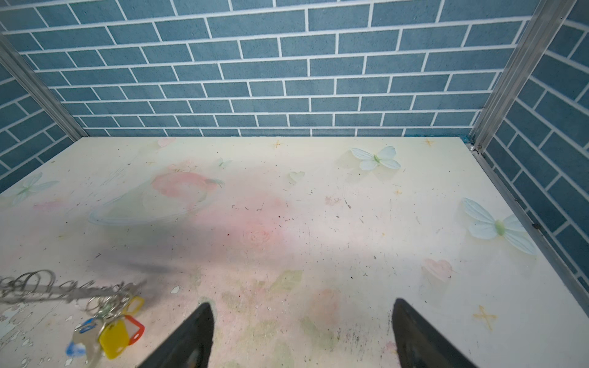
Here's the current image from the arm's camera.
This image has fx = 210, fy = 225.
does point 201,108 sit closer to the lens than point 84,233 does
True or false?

False.

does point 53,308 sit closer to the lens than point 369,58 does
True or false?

True.

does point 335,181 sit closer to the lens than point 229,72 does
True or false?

True.

